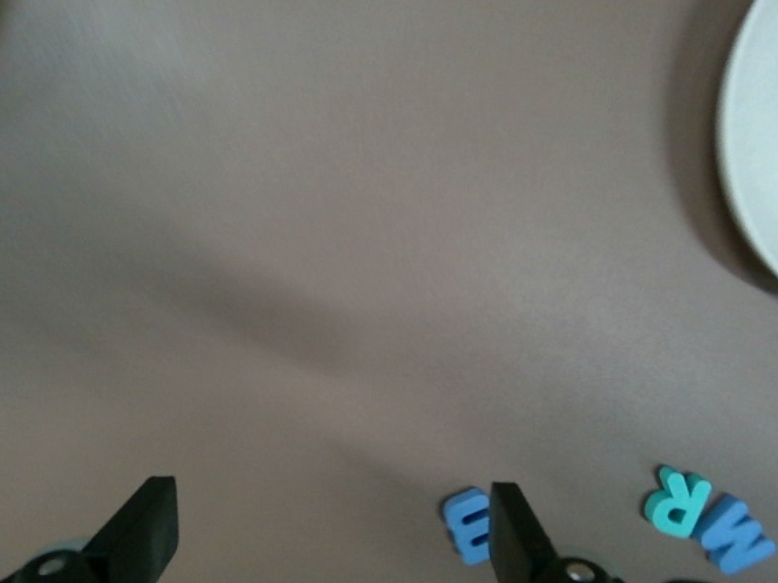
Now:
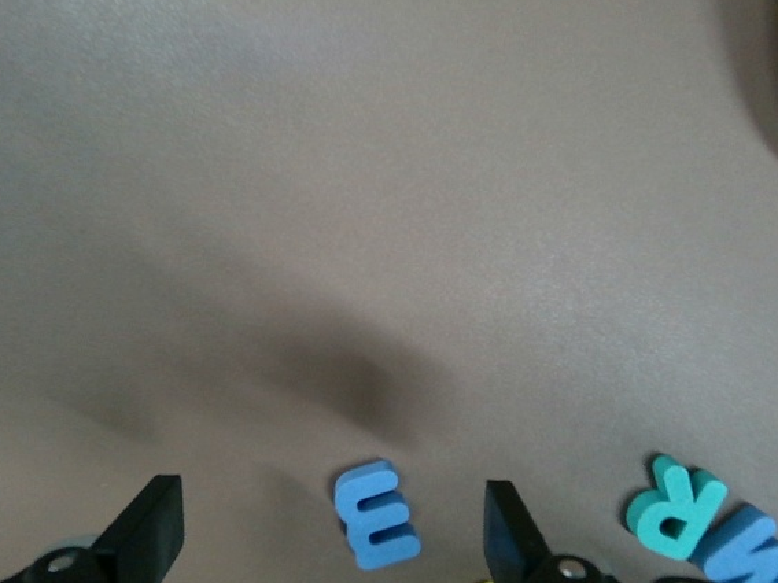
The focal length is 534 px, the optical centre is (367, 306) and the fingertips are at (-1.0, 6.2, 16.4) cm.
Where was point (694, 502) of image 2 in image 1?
[690, 497]
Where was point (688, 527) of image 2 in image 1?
[687, 514]
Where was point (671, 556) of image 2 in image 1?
[678, 535]
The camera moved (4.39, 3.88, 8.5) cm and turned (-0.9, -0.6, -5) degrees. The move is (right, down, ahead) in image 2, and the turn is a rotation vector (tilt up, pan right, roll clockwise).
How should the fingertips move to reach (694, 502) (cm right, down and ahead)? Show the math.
Match in image 1: (690, 497)
Lens distortion: small
Without the rotation = (690, 497) rotated by (0.9, 0.6, 5) degrees = (678, 516)
Disparity in x = 678 - 694 = -16 px
Pixels from centre = 678 - 367 = 311 px
Depth = (focal length * move right - pixels from centre * move ahead) / disparity = (534 * 4.39 - 311 * 8.5) / (-16) = (2344.26 - 2643.5) / (-16) = -299.24 / (-16) = 18.7 cm
Right of the camera ≈ 11.6 cm
Down from the camera ≈ 7.0 cm
Offset = (right, down, depth) - fingertips = (11.6, 7.0, 18.7) - (-1.0, 6.2, 16.4) = (12.6, 0.8, 2.3) cm
If I closed now, would that point be between the fingertips? no
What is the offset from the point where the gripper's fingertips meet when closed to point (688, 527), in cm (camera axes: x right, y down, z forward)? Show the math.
Match in image 1: (687, 514)
Lens distortion: small
Without the rotation = (687, 514) rotated by (0.9, 0.6, 5) degrees = (674, 533)
Disparity in x = 674 - 688 = -14 px
Pixels from centre = 674 - 367 = 307 px
Depth = (focal length * move right - pixels from centre * move ahead) / disparity = (534 * 4.39 - 307 * 8.5) / (-14) = (2344.26 - 2609.5) / (-14) = -265.24 / (-14) = 18.9 cm
Right of the camera = (x - centre x) * depth / focal length = (688 - 367) * 18.9 / 534 = 11.4 cm
Down from the camera = (y - centre y) * depth / focal length = (527 - 306) * 18.9 / 534 = 7.8 cm
Offset = (right, down, depth) - fingertips = (11.4, 7.8, 18.9) - (-1.0, 6.2, 16.4) = (12.4, 1.6, 2.5) cm
If I closed now, would that point be between the fingertips? no
